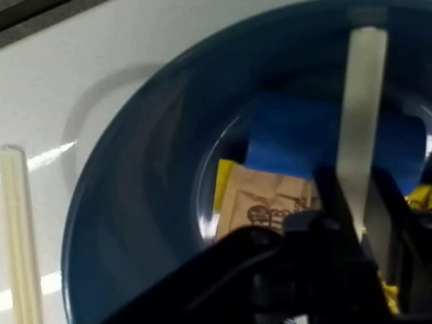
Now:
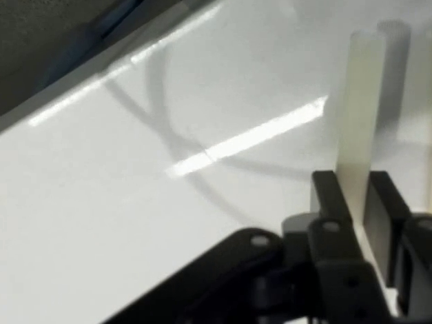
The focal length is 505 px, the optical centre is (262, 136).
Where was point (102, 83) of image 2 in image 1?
out of view
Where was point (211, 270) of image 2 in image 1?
on the gripper
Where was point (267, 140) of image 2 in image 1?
out of view
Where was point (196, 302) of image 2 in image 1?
on the gripper
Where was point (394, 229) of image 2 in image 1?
on the gripper
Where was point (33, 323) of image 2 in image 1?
out of view
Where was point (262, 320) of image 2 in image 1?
on the gripper
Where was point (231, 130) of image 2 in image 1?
out of view
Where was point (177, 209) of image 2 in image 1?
out of view
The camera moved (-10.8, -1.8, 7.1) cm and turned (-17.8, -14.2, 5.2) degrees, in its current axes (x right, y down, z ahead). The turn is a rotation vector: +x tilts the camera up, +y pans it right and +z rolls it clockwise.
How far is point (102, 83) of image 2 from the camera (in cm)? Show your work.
Match in image 1: out of view, so can't triangulate
Estimated depth ≈ 19.5 cm
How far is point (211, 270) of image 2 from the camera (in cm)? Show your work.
Match in image 1: it moves with the camera, so can't triangulate
Estimated depth ≈ 10.9 cm
